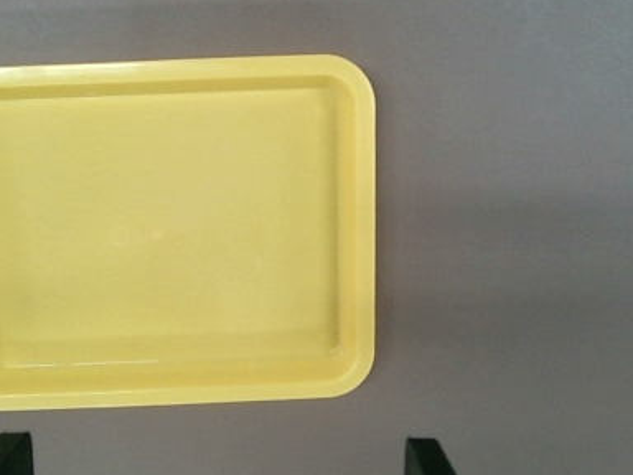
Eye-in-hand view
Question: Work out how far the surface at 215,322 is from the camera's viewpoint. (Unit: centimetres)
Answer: 52.1cm

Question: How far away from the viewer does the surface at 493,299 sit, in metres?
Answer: 0.537m

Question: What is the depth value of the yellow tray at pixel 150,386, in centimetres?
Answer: 50.9cm

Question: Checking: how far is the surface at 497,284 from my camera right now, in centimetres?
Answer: 53.4cm

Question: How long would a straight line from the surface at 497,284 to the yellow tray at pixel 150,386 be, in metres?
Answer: 0.293m

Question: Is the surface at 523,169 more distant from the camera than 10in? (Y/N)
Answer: Y

